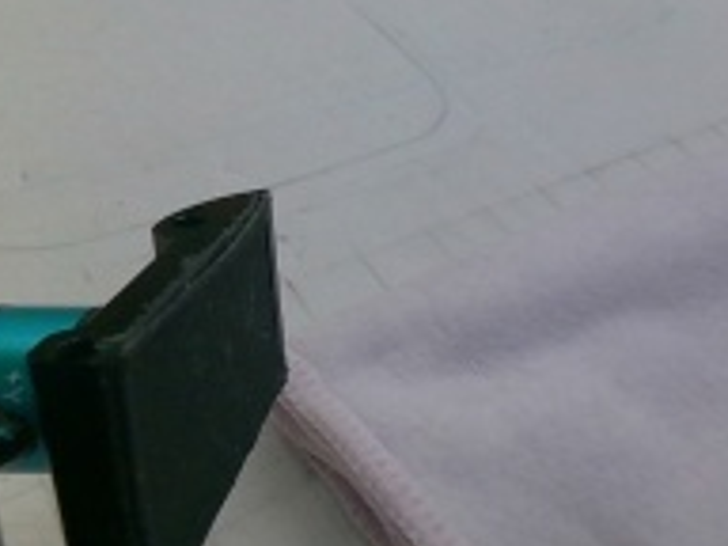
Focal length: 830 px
depth reading for the towel @ [612, 373] (inches): 7.3
viewer distance to the spot at [89, 441] (inches): 2.8
distance from camera to the spot at [642, 384] (inches): 7.2
